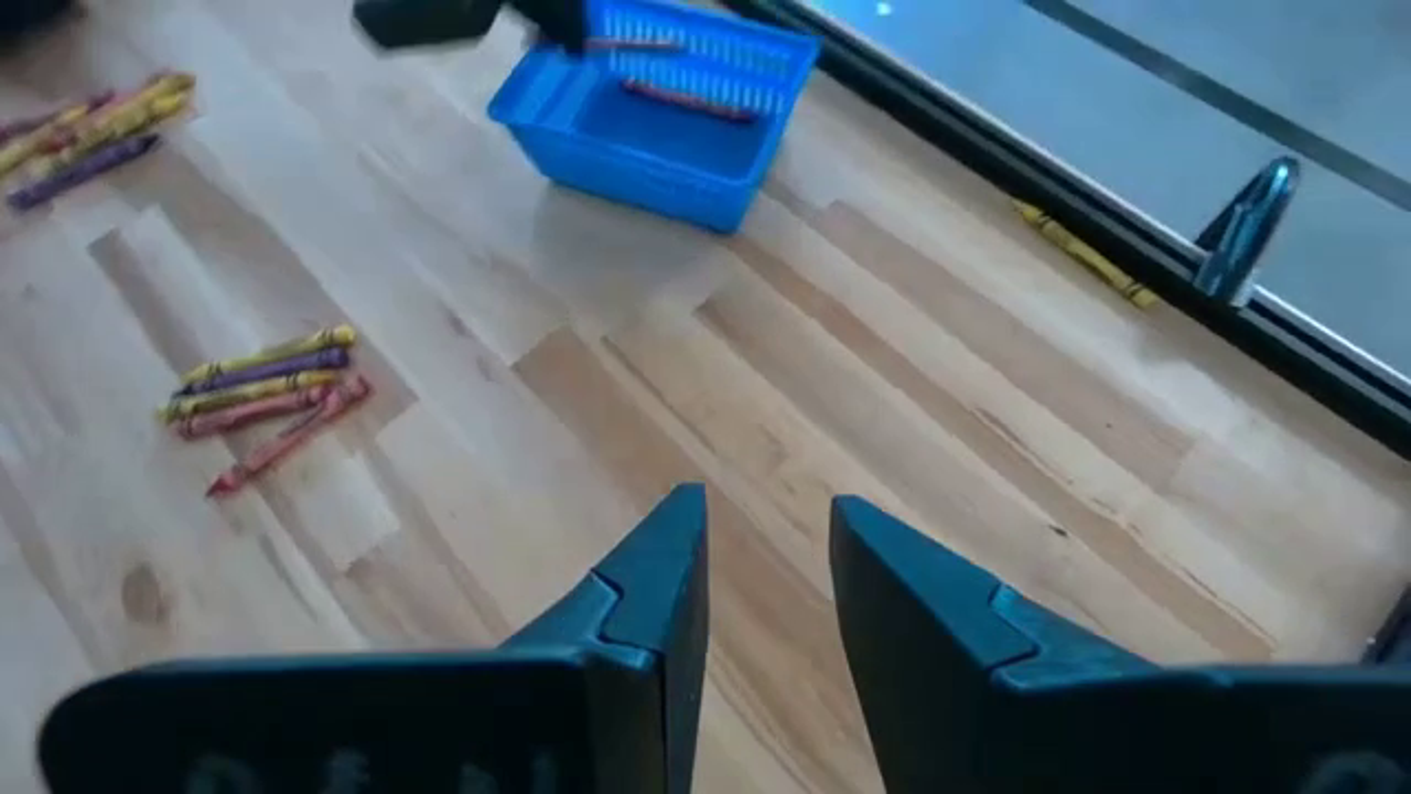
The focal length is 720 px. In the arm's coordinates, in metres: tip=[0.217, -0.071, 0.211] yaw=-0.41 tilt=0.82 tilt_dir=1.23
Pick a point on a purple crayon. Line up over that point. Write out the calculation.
Purple crayon: pixel (325, 360)
Spot straight below the gripper: (782, 668)
Error right in the image ≈ -0.239 m
Error up in the image ≈ 0.154 m
Image right, in the arm's axes = (cos(yaw), sin(yaw)) = (cos(-0.41), sin(-0.41)) = (0.917, -0.399)
Image up, in the arm's axes = (-sin(yaw), cos(yaw)) = (0.399, 0.917)
Move = error right × image right + error up × image up = -0.239 × (0.917, -0.399) + 0.154 × (0.399, 0.917) = (-0.158, 0.237) m
Goal = tip + move = (0.217, -0.071) + (-0.158, 0.237) = (0.059, 0.166) m
Distance to move = √((-0.158)² + 0.237²) = 0.285 m
Lined up before the move (within 0.02 m)? 0.285 ≥ 0.02, so no
